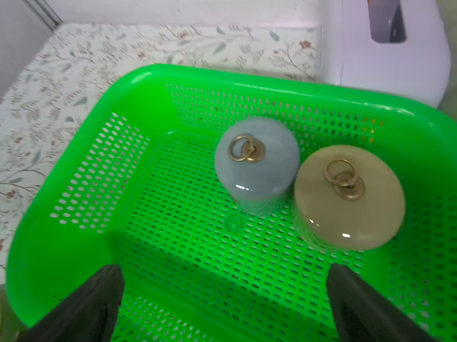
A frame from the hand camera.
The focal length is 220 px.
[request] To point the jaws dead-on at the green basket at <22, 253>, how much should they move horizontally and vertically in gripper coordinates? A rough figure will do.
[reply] 8 inches to the left / 3 inches down
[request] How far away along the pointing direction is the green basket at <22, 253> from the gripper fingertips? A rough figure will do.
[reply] about 3 inches
